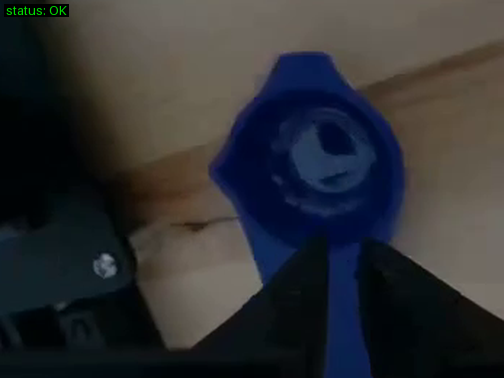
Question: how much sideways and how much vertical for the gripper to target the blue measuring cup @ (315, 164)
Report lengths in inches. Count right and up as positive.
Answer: [-0.3, +0.4]

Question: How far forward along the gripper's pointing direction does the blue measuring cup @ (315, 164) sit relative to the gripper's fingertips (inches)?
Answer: 1.5

